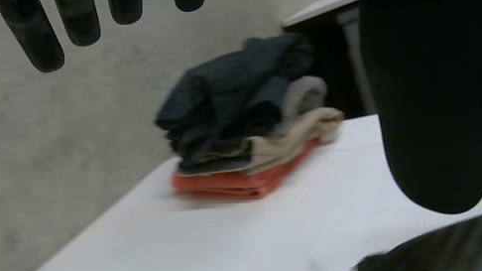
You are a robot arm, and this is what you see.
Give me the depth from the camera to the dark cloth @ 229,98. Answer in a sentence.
Looking through the camera, the dark cloth @ 229,98 is about 50.1 cm away.
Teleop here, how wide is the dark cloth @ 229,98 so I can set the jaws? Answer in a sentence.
Side to side, the width of the dark cloth @ 229,98 is about 12.1 cm.
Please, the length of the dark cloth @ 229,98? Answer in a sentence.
A ruler laid along the dark cloth @ 229,98 would read about 24.3 cm.
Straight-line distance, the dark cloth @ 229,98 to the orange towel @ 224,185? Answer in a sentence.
The dark cloth @ 229,98 and the orange towel @ 224,185 sit about 15.0 cm from each other.
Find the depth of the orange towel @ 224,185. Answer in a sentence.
By my estimate, the orange towel @ 224,185 is 59.4 cm from the camera.
